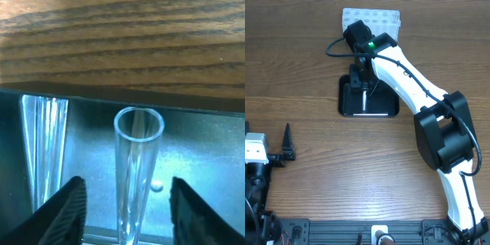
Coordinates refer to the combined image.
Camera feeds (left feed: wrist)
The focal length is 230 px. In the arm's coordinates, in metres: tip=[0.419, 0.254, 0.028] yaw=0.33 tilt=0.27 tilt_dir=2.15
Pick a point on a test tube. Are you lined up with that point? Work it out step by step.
Test tube: pixel (139, 149)
Going straight down, the gripper lands at: (138, 149)
Gap right in the picture ≈ 0.001 m
Gap up in the picture ≈ 0.001 m
Picture right, in the arm's axes = (cos(yaw), sin(yaw)) = (cos(0.33), sin(0.33)) = (0.946, 0.324)
Picture up, in the arm's axes = (-sin(yaw), cos(yaw)) = (-0.324, 0.946)
Move = gap right × picture right + gap up × picture up = 0.001 × (0.946, 0.324) + 0.001 × (-0.324, 0.946) = (0.001, 0.001) m
Goal = tip + move = (0.419, 0.254) + (0.001, 0.001) = (0.420, 0.255) m
Length of the move = √(0.001² + 0.001²) = 0.001 m
Lined up (within 0.02 m)? 0.001 < 0.02, so yes
